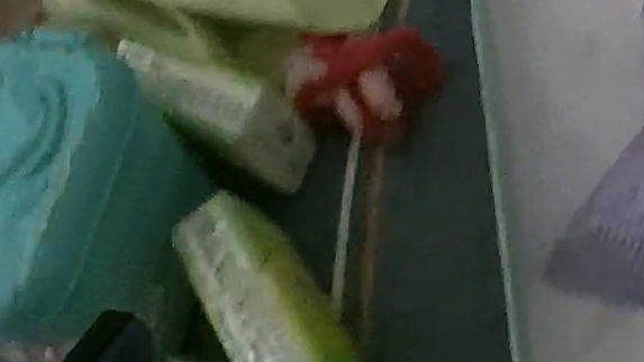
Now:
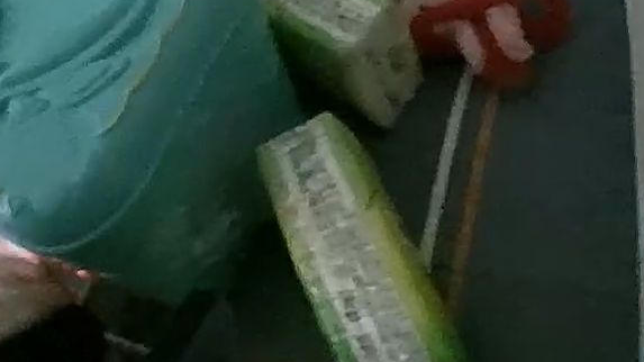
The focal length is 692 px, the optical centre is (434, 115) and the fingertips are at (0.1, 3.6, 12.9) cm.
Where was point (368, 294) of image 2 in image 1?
[269, 340]
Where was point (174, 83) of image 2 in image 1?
[89, 190]
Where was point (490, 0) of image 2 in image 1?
[362, 66]
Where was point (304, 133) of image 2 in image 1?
[205, 212]
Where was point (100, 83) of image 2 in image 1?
[31, 198]
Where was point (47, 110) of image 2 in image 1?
out of view
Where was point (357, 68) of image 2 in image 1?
[250, 149]
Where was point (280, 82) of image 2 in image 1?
[189, 170]
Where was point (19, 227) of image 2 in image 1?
out of view
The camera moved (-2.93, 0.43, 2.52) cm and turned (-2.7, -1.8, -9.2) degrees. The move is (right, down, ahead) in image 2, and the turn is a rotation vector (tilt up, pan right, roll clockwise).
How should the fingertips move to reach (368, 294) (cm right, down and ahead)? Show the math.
Match in image 1: (269, 340)
Lens distortion: too large to triangulate
Depth by eye ≈ 13.5 cm
Right of the camera = (x − centre x) × depth / focal length = (368 − 434) × 13.5 / 692 = -1.3 cm
Down from the camera = (y − centre y) × depth / focal length = (294 − 115) × 13.5 / 692 = 3.5 cm
From the fingertips = (right, down, depth) − fingertips = (-1.3, 3.5, 13.5) − (0.1, 3.6, 12.9) = (-1.4, -0.1, 0.6) cm
Between the fingers? maybe
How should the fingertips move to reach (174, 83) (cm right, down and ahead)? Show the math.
Match in image 1: (89, 190)
Lens distortion: too large to triangulate
Depth by eye ≈ 12.9 cm
Right of the camera ≈ -5.1 cm
Down from the camera ≈ -0.6 cm
From the fingertips = (right, down, depth) − fingertips = (-5.1, -0.6, 12.9) − (0.1, 3.6, 12.9) = (-5.2, -4.2, 0.0) cm
Between the fingers? no
